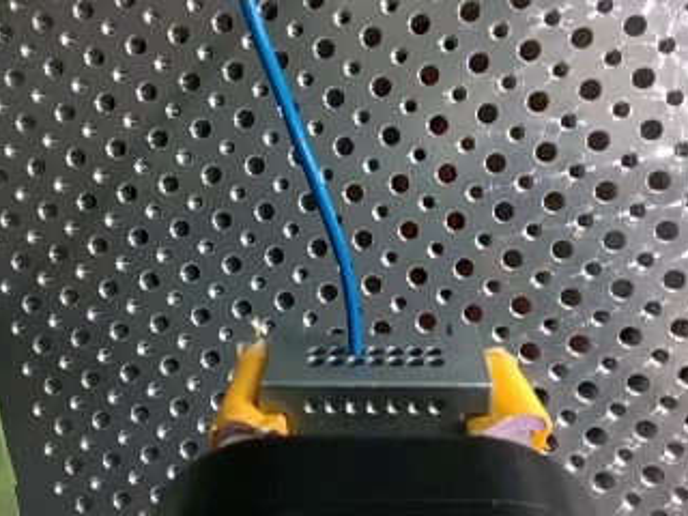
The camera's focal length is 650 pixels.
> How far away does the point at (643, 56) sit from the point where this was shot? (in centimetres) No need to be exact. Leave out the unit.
25
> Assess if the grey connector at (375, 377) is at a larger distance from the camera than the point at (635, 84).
no
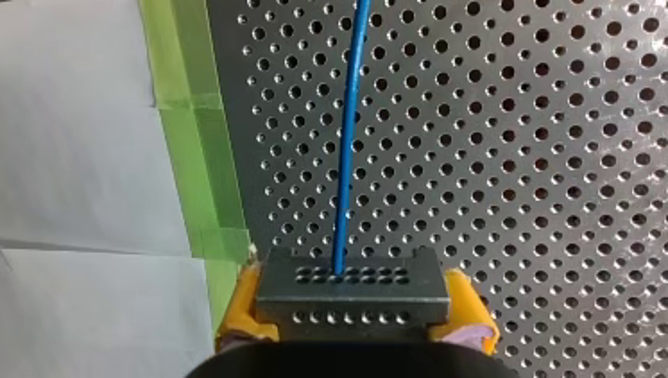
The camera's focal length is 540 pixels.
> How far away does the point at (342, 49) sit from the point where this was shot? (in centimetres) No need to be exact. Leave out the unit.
36
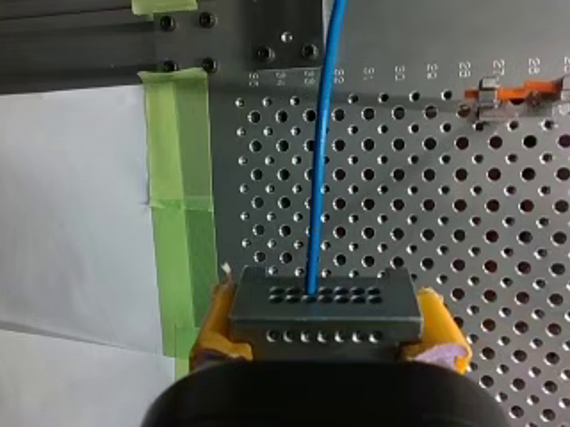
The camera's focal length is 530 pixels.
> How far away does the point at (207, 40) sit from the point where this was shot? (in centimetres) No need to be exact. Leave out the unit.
38
